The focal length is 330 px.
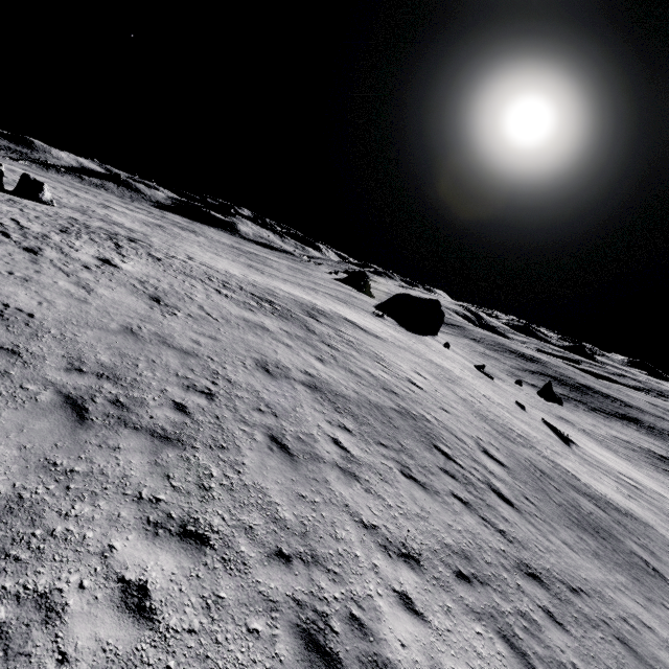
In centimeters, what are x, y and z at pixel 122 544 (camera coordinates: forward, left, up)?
(438, 277, -275)

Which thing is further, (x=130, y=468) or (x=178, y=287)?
(x=178, y=287)

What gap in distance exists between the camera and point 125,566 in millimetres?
4160

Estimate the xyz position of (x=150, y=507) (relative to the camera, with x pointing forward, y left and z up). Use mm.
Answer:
(5035, 2777, -2604)

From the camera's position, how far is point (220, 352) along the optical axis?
11242 mm

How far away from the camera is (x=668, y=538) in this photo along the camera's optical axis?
1608 centimetres

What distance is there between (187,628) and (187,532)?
1.27 metres

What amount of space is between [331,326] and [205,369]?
14.3 meters

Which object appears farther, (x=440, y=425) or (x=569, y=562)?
(x=440, y=425)

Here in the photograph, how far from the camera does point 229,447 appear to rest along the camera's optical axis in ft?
23.1

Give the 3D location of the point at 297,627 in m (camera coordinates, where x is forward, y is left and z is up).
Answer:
(4.38, 0.49, -3.84)

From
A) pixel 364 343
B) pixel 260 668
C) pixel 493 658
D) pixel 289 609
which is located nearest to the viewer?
pixel 260 668

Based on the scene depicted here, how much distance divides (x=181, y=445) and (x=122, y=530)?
201 cm

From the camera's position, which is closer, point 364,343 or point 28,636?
point 28,636

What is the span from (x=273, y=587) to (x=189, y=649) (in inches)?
50.3

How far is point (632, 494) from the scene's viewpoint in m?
21.4

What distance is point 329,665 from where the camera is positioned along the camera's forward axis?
4.15 meters

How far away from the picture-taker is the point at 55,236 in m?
16.7

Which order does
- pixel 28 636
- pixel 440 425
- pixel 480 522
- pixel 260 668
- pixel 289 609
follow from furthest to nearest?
1. pixel 440 425
2. pixel 480 522
3. pixel 289 609
4. pixel 260 668
5. pixel 28 636

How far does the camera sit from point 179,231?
66.8 meters

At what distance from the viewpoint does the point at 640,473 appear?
126 ft

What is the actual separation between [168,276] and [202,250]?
30696 mm

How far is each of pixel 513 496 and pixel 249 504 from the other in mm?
10282
